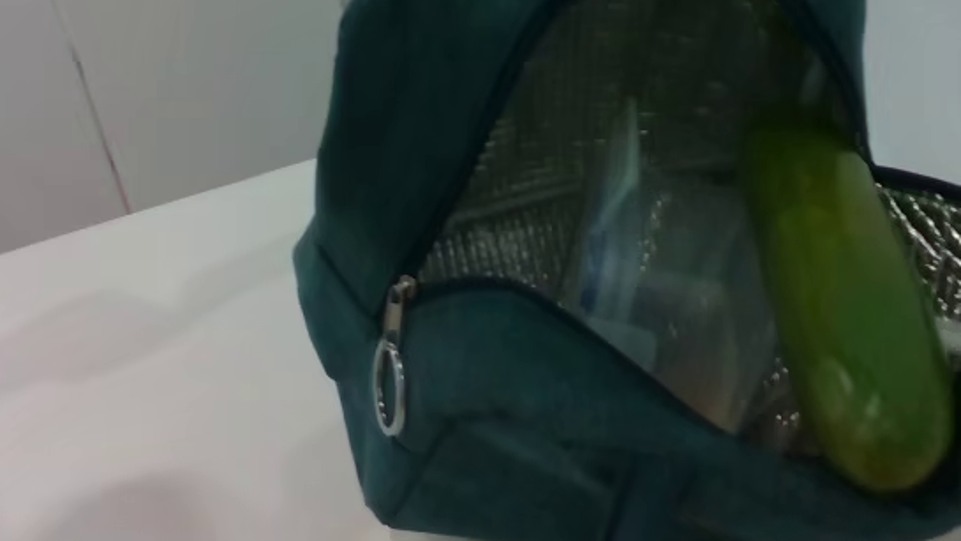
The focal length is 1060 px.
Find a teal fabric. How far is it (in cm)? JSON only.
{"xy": [429, 32], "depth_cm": 34.6}
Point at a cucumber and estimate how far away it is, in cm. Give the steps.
Position in the image: (863, 353)
Opposite edges: (778, 324), (920, 282)
Apparent span = √((920 − 778)² + (324 − 282)²) = 148 px
True span ≈ 4.3 cm
Distance = focal length × true span ÷ apparent span = 1060 × 4.3 ÷ 148 = 30.8 cm
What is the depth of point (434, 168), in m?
0.344
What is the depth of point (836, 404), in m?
0.275
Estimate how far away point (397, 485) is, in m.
0.357
